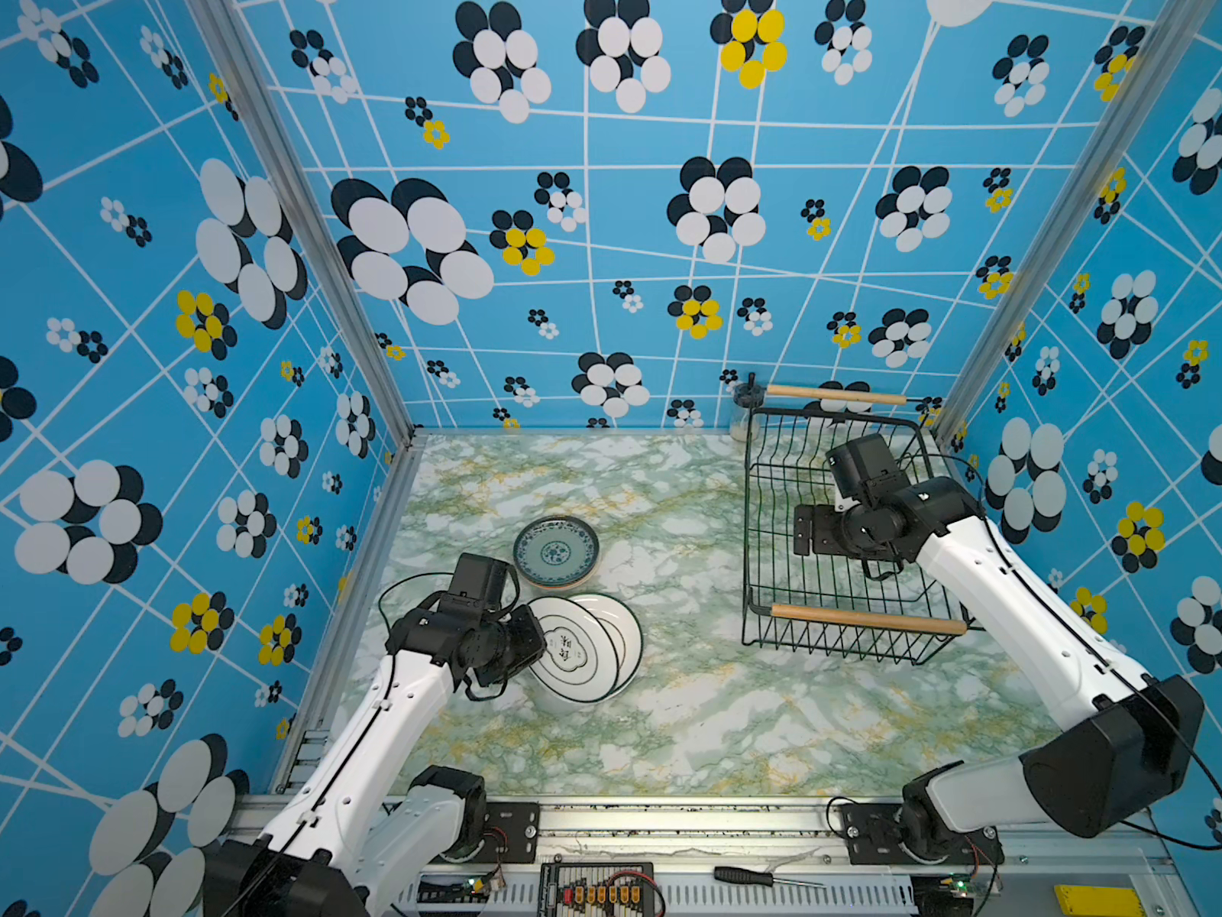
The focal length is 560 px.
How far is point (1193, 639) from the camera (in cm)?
70.5
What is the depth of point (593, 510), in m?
1.093
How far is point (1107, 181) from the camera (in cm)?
82.6
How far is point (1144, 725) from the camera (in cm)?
40.6
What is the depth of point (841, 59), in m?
0.757
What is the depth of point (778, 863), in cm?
73.1
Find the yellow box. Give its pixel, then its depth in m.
(1074, 901), 0.696 m
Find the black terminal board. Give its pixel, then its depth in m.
(584, 888), 0.698 m
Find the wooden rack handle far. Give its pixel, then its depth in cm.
(825, 393), 101.5 cm
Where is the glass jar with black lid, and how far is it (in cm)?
(748, 396), 115.6 cm
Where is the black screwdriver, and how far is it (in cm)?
(754, 876), 71.4 cm
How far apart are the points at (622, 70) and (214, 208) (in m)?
0.562
